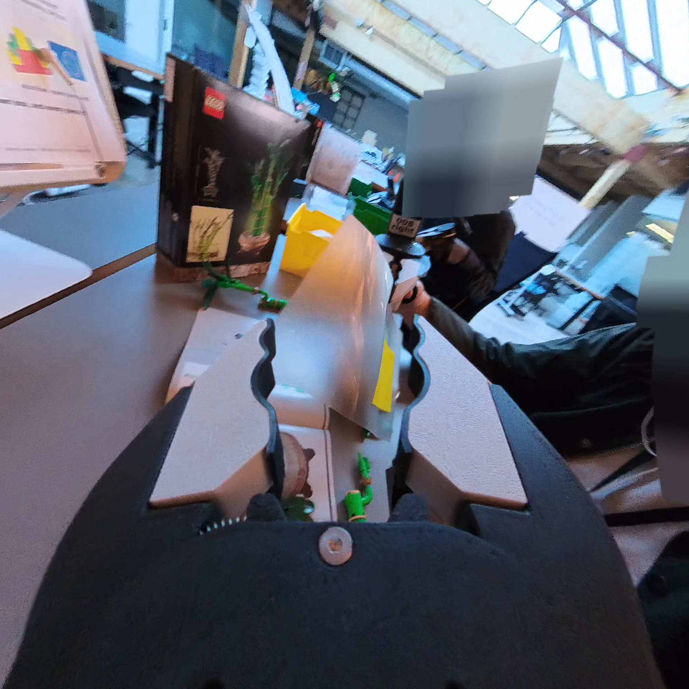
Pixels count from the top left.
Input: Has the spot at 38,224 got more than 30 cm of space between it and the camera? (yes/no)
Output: Yes
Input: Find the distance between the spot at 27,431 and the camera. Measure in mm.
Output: 226 mm
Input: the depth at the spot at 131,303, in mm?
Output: 373 mm
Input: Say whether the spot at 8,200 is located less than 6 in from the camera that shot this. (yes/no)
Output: No
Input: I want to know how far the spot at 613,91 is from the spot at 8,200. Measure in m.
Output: 7.718 m
